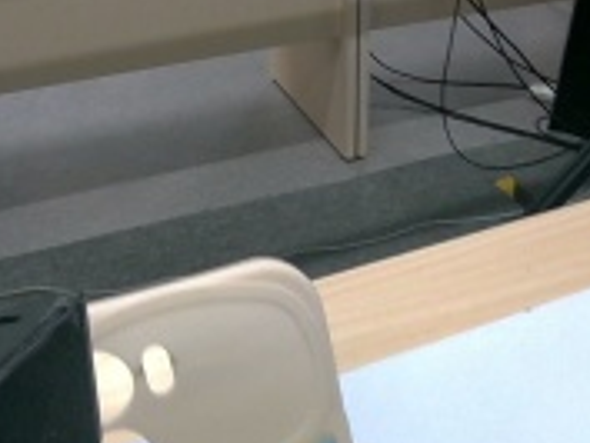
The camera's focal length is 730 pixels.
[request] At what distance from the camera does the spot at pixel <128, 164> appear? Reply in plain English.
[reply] That's 1.91 m.
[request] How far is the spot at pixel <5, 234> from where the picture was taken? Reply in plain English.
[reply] 1.68 m or so.
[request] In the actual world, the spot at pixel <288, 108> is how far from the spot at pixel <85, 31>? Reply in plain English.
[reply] Estimated: 0.75 m.
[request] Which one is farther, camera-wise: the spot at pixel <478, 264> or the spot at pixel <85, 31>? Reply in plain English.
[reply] I'd go with the spot at pixel <85, 31>.
